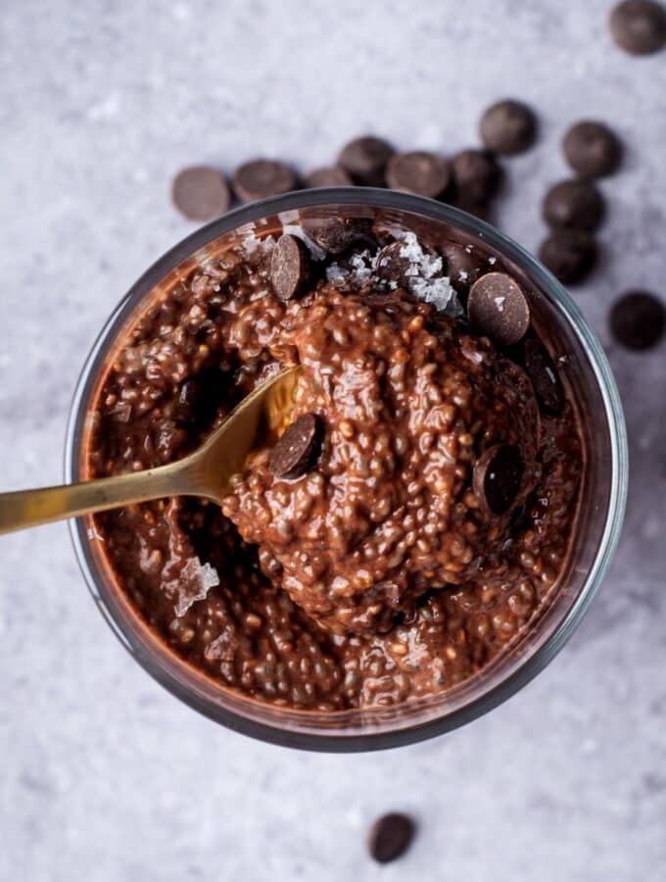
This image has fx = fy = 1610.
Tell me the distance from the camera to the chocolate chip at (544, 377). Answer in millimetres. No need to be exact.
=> 265 mm
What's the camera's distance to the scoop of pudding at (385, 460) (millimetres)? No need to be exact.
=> 243 mm
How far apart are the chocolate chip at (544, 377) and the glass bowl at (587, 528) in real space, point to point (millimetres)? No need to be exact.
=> 27 mm
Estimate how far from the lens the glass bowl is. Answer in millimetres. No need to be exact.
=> 271 mm
